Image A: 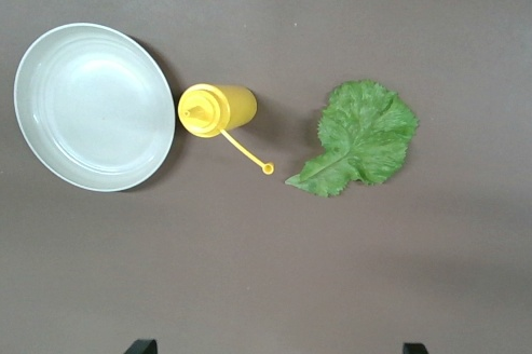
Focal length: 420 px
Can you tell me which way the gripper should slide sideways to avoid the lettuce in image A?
left
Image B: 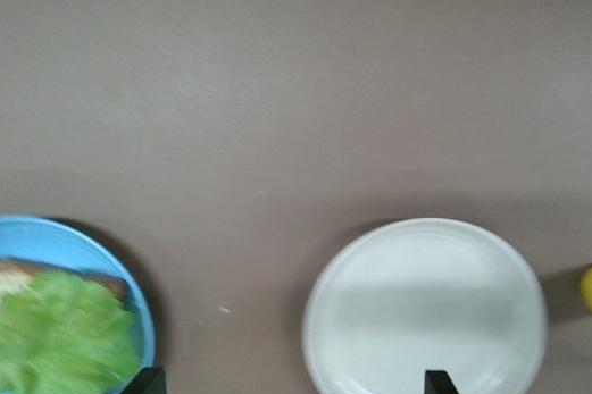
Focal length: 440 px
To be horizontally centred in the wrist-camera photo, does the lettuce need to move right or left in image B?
right
